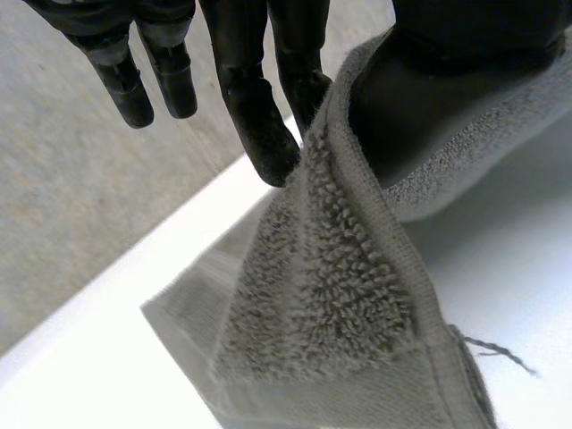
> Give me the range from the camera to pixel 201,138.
about 0.711m
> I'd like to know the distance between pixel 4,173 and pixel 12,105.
about 0.108m
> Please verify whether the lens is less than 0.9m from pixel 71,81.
yep
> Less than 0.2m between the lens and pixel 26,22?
nope
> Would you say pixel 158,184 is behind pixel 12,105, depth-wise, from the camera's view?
yep
